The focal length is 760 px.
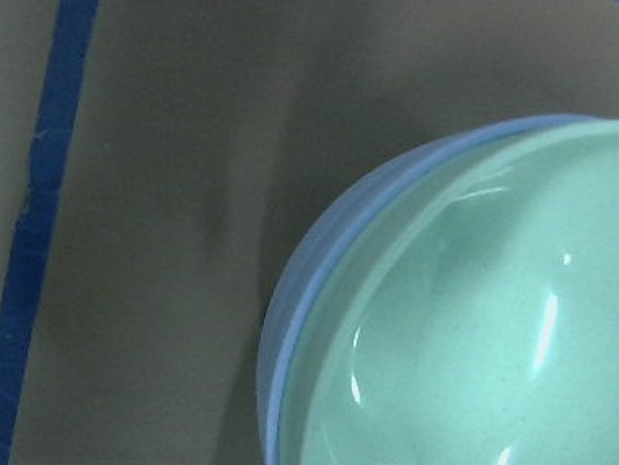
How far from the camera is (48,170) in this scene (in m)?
0.215

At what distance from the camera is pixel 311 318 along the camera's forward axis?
17.2 cm

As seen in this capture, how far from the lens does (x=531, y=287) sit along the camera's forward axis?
0.262 metres

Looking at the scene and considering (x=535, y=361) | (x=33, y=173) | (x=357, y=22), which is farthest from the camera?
(x=535, y=361)

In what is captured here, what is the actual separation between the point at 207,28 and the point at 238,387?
11.4cm

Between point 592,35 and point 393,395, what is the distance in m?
0.144

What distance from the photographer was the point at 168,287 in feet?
0.767

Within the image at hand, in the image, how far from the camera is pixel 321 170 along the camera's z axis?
0.799 ft

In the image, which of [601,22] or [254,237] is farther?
[601,22]

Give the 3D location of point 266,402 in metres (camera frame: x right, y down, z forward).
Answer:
(-0.010, 0.041, 0.181)

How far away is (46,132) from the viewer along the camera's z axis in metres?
0.213

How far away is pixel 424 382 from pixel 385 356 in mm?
19

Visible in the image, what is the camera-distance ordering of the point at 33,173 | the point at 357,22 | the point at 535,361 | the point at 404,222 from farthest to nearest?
the point at 535,361
the point at 357,22
the point at 33,173
the point at 404,222

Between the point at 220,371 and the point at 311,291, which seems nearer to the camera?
the point at 311,291

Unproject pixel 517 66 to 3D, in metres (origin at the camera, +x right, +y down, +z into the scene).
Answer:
(0.071, -0.057, 0.262)

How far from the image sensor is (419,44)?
0.812 ft

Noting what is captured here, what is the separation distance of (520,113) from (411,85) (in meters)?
0.044

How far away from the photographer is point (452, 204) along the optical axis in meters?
0.245

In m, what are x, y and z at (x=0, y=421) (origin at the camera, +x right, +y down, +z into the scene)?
(-0.093, 0.057, 0.224)

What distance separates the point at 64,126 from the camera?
0.215 m

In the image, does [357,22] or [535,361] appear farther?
[535,361]

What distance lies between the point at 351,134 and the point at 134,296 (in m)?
0.085

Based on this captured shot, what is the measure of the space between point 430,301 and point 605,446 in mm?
74
